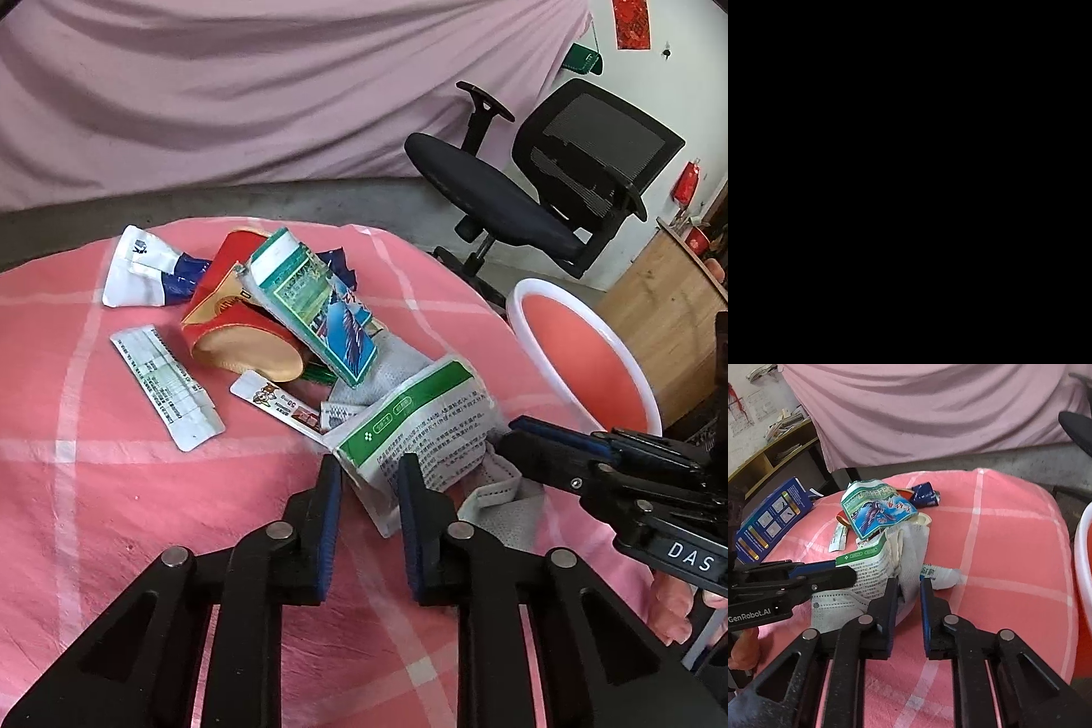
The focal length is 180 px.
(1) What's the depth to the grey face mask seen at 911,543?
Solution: 14.0 cm.
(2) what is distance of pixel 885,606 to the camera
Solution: 8.8 cm.
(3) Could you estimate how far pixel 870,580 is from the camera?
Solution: 12.6 cm.
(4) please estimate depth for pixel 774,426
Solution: 71.6 cm.
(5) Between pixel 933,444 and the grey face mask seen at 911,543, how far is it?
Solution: 90.8 cm.
